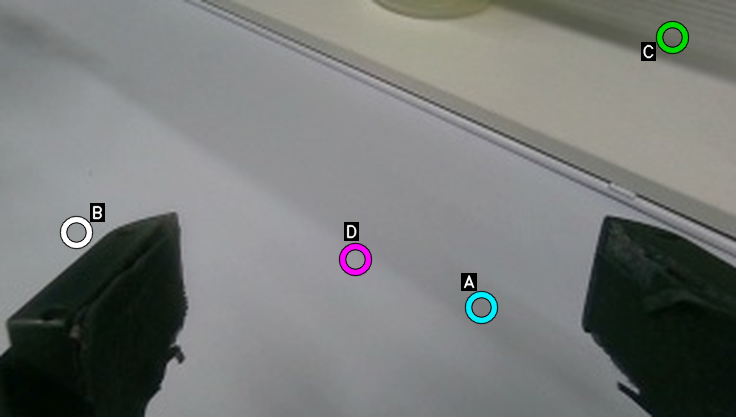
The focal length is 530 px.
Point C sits 26 centimetres from the camera.
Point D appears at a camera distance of 20 centimetres.
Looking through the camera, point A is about 18 centimetres away.
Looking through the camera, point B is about 21 centimetres away.
